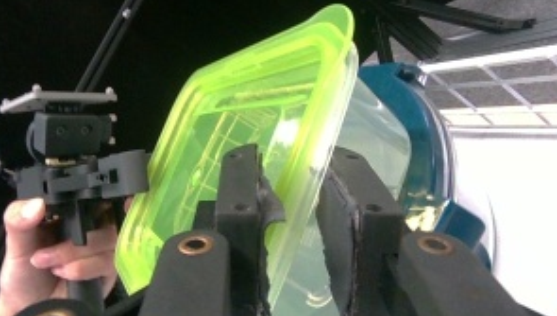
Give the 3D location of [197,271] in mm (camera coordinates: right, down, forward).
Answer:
(-13, 18, 64)

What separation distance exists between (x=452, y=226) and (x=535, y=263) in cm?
7.6

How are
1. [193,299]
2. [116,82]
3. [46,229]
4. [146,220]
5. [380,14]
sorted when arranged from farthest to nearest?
[380,14]
[116,82]
[46,229]
[146,220]
[193,299]

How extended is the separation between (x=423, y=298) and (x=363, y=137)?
65 millimetres

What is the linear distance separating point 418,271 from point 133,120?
1.184 metres

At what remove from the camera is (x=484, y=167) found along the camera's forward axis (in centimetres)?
20.4

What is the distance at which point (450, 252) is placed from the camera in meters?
0.068

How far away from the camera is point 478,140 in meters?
0.211

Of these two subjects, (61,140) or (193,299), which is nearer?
(193,299)

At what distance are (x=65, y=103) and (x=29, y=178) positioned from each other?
0.206 ft

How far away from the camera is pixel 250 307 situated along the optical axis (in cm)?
7.8

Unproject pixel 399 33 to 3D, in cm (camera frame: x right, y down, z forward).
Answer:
(44.9, -46.6, 155.6)

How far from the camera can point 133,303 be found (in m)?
0.067

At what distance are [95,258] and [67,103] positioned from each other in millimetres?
116

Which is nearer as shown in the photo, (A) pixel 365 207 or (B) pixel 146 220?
(A) pixel 365 207

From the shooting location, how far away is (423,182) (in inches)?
5.14

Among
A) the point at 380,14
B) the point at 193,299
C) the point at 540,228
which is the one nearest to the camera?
the point at 193,299

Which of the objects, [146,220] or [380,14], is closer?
[146,220]

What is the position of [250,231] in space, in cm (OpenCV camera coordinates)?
(-0.5, 1.4, 7.5)

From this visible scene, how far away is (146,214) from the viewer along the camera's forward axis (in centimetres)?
21.8

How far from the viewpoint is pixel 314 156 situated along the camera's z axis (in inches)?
3.49

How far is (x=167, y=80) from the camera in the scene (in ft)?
3.955

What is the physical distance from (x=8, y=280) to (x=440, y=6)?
1418mm
